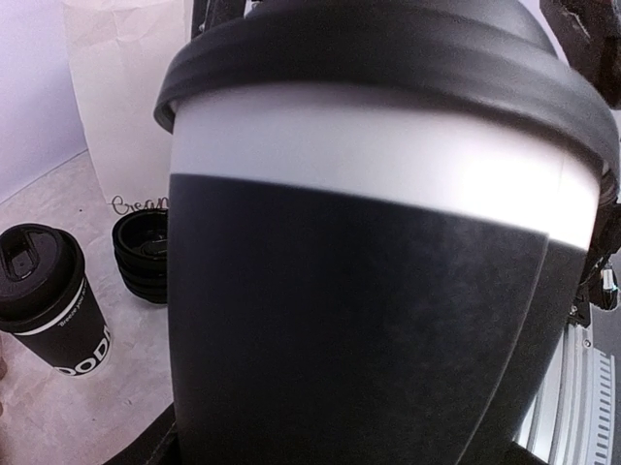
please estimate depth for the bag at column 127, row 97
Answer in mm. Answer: 248
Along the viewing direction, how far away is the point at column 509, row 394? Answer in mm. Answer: 44
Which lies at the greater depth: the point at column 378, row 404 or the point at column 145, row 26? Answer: point at column 145, row 26
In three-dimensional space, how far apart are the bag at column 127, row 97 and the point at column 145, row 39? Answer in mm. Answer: 55
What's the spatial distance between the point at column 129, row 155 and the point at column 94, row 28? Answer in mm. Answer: 124
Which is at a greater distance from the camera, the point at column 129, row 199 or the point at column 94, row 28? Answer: point at column 129, row 199
